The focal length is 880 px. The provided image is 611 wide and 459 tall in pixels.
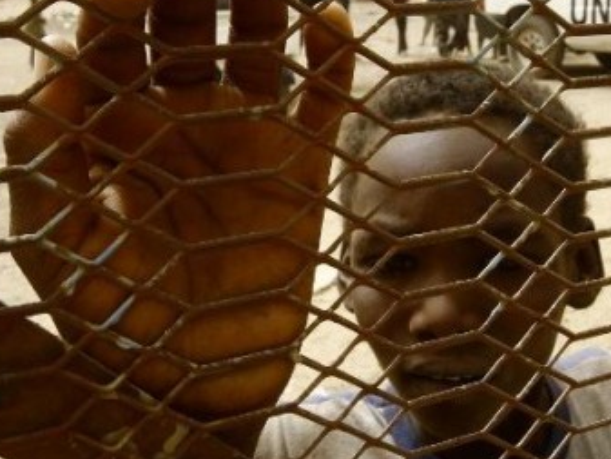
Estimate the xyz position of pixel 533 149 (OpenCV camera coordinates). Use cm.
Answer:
(31, -11, 120)

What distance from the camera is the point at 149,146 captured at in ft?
1.82

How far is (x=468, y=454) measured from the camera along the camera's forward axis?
1.27m

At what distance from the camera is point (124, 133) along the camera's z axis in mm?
760

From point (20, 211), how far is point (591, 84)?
451mm

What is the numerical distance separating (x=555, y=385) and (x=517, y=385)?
7.7 inches

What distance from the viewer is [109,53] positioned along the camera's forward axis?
67 centimetres

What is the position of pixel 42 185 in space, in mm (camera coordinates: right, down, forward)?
(-156, -26, 525)

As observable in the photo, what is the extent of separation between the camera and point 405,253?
1.06m

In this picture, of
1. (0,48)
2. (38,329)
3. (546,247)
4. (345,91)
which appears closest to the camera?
(38,329)

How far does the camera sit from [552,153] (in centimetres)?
70

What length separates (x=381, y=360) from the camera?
41.2 inches

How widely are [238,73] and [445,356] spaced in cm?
45

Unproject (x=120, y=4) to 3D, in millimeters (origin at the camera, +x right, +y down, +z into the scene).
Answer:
(-116, -141, 551)

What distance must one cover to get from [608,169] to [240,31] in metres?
6.15

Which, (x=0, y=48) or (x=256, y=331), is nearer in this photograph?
(x=256, y=331)

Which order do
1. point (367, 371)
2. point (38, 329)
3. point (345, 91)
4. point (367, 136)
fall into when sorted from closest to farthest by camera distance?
point (38, 329)
point (345, 91)
point (367, 136)
point (367, 371)

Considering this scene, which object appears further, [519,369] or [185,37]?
[519,369]

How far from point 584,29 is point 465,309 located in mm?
419

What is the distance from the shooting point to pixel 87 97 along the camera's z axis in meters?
0.65

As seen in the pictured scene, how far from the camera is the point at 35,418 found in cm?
56

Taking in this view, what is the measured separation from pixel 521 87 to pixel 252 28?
2.23 ft

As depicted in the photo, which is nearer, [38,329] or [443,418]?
[38,329]
